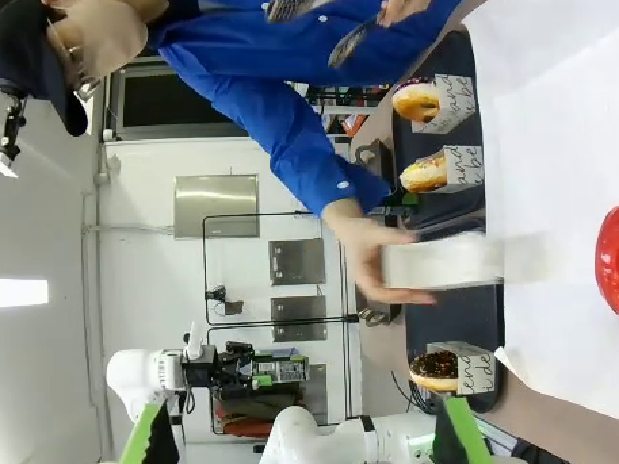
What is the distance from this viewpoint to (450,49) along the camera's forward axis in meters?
0.658

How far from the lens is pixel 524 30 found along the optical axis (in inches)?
17.20

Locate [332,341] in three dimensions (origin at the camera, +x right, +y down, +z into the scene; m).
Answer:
(0.217, 1.003, 4.457)

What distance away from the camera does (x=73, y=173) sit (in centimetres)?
384.1

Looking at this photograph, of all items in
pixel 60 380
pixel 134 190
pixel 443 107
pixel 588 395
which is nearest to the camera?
pixel 588 395

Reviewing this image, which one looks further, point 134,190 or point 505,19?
point 134,190

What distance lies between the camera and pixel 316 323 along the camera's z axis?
4.453 meters

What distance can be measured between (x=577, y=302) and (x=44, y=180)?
3628 mm

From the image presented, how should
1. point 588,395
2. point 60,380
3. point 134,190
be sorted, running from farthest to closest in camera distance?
1. point 134,190
2. point 60,380
3. point 588,395

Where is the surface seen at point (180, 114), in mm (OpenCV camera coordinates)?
(-1228, -1157, 4594)

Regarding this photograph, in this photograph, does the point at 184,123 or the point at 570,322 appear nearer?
the point at 570,322

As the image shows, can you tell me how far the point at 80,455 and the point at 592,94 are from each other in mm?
4058

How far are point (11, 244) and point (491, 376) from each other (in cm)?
303.0

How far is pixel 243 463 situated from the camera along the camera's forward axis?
4144 mm

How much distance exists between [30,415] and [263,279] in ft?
7.722

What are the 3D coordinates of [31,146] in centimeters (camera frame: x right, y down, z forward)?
(-194.0, -64.1, 308.1)

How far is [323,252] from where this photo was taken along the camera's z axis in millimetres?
4516

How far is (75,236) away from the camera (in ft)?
12.472

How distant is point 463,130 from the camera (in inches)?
25.21

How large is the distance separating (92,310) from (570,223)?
429.9 cm

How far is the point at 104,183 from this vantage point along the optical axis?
4.398 metres

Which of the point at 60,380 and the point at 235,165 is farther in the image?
the point at 235,165

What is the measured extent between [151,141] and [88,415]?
2569mm
